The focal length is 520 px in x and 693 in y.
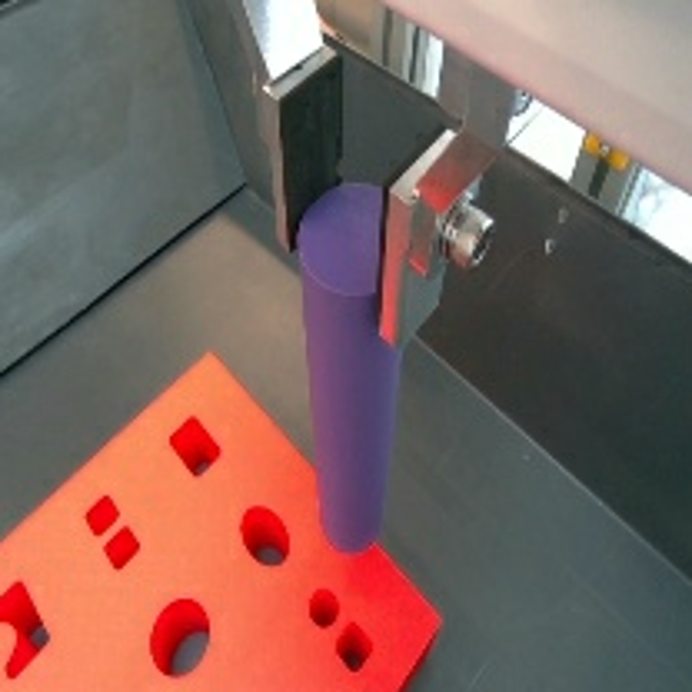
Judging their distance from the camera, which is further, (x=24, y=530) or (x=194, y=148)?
(x=194, y=148)

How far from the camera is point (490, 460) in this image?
428 millimetres

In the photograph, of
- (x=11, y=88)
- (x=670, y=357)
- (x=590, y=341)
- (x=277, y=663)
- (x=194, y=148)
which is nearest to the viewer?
(x=277, y=663)

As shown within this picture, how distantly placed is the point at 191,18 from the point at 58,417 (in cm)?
33.9

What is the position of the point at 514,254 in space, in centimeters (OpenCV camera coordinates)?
(12.1, -4.9, 38.2)

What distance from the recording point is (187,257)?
1.737 feet

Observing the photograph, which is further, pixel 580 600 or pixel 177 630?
pixel 580 600

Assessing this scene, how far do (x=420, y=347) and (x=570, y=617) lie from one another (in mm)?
205

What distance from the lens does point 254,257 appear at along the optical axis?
53.1cm

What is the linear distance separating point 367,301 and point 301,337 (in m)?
0.345

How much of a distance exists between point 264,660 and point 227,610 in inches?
1.29

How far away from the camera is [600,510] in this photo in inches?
16.11

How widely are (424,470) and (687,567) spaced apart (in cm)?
19.6

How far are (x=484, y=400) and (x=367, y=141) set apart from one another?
19.5 cm

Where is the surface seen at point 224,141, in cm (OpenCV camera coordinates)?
(-13.4, -16.9, 57.3)

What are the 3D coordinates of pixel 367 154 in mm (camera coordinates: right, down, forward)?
(18, -122, 449)

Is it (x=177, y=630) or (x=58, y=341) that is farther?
(x=58, y=341)

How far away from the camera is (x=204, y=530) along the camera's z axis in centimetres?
33.7

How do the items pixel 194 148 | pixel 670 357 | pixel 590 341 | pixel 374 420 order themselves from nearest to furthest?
1. pixel 374 420
2. pixel 670 357
3. pixel 590 341
4. pixel 194 148

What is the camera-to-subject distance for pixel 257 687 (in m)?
0.292

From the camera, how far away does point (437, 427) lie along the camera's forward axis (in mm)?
441

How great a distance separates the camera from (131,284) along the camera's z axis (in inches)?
20.10

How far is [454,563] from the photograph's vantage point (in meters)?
0.384
